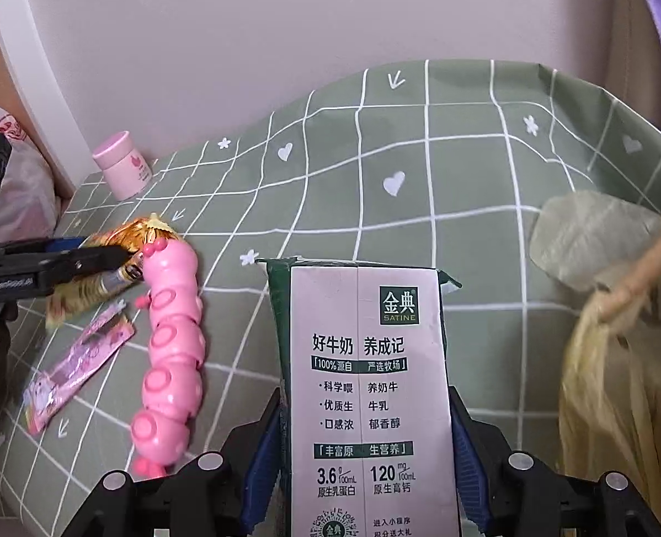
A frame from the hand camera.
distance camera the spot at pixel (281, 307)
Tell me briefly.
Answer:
Somewhere near 10.2 centimetres.
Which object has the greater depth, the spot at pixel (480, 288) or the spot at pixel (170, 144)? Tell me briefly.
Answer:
The more distant is the spot at pixel (170, 144).
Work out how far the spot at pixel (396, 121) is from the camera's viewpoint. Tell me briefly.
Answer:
It's 20.6 centimetres away.
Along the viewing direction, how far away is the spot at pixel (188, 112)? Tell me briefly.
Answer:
The camera is 32.9 centimetres from the spot at pixel (188, 112).
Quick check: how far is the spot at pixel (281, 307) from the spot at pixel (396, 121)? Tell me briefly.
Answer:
It comes to 16.0 centimetres.
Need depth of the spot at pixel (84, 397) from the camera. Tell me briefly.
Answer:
The depth is 17.3 centimetres.
